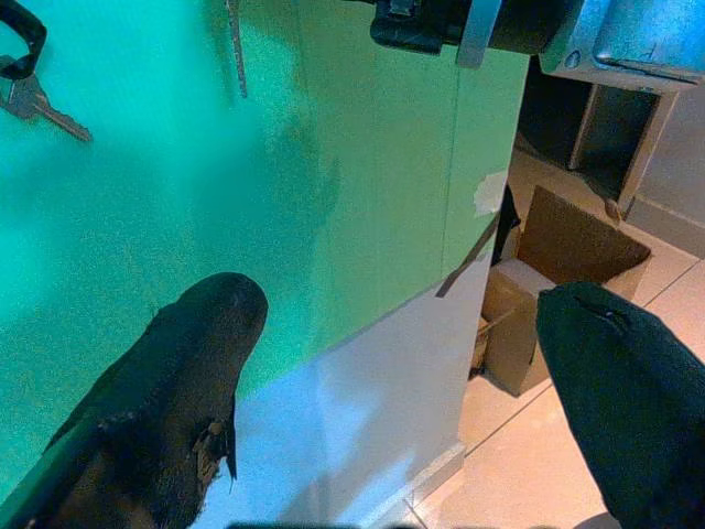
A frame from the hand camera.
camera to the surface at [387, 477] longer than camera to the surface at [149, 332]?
Yes.
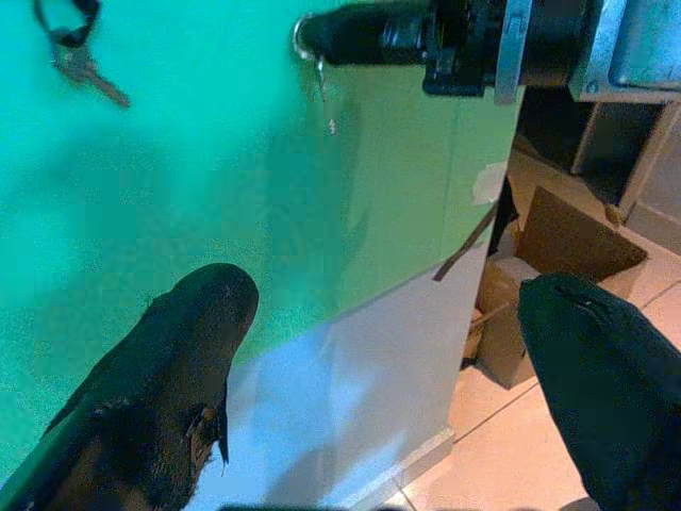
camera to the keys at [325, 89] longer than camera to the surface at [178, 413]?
Yes.
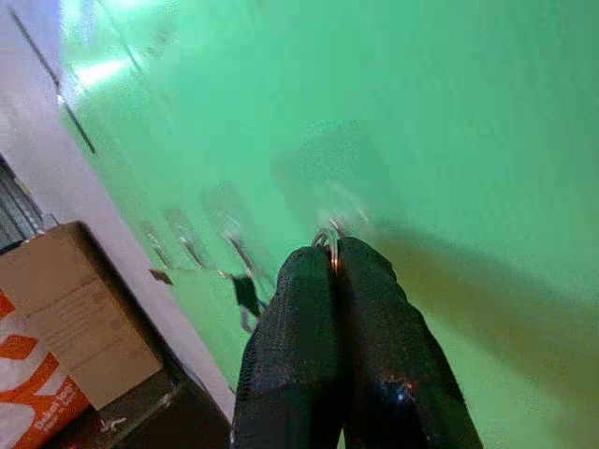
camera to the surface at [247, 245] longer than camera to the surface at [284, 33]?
Yes.
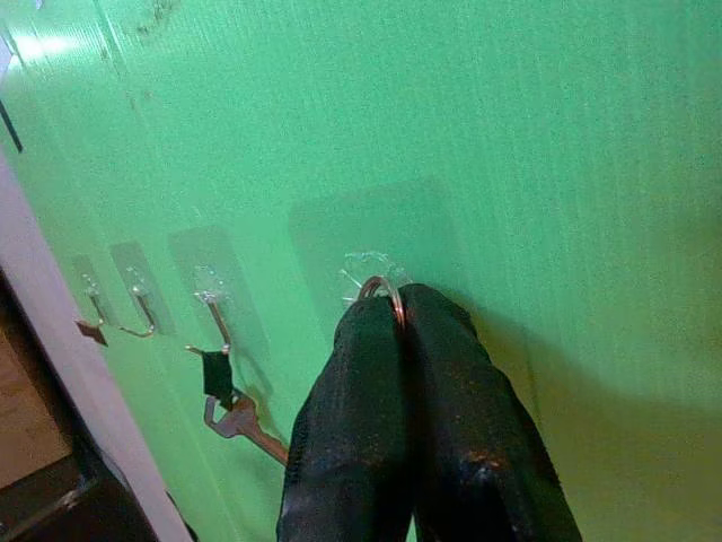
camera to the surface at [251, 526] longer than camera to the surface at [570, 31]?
Yes.
